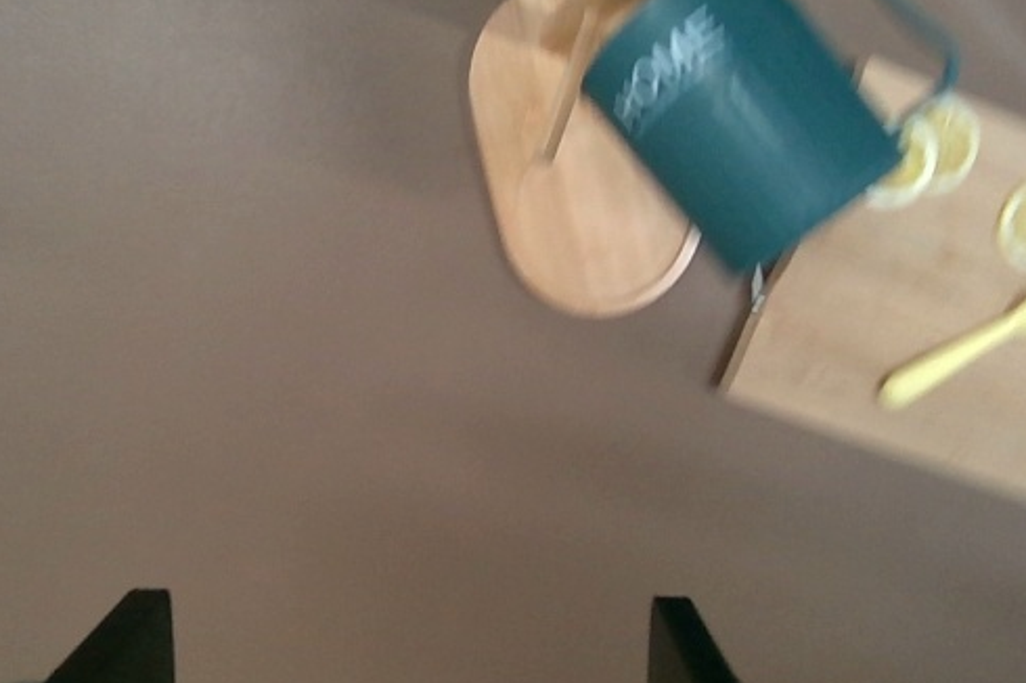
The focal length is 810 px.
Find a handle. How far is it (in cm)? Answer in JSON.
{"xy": [924, 373], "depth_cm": 56.6}
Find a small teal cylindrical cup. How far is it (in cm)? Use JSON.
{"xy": [719, 84], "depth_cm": 26.2}
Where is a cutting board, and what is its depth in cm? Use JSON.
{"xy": [882, 285], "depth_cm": 55.5}
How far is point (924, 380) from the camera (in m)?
0.567
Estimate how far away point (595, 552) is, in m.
0.599
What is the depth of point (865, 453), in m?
0.599
